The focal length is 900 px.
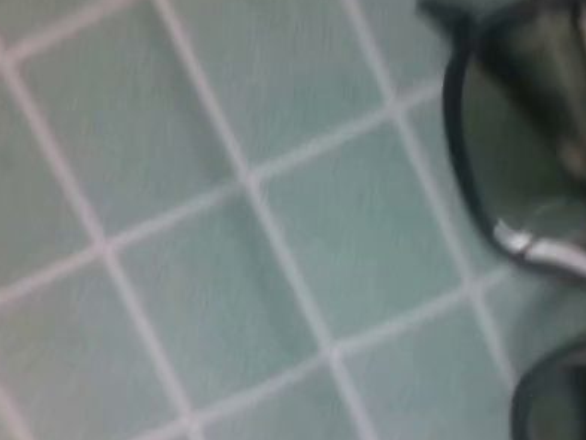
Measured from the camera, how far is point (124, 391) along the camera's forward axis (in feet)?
0.770

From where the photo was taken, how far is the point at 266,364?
0.763ft

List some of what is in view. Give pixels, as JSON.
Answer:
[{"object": "glasses", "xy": [559, 163]}]

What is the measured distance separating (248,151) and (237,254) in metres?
0.026

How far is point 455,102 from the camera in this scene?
22.0 cm

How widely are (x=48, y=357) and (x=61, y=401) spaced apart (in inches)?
0.48

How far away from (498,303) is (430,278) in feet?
0.063

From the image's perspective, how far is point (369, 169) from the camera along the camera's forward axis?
224 mm

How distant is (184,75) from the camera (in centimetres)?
22.2

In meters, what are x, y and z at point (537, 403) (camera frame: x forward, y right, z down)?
(0.224, 0.062, 0.047)

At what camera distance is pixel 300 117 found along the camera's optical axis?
0.223 meters

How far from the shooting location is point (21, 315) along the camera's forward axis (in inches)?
9.16

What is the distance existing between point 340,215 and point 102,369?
7.3cm

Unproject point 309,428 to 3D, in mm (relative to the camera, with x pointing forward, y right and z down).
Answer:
(235, 4, 55)

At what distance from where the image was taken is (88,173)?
227 millimetres
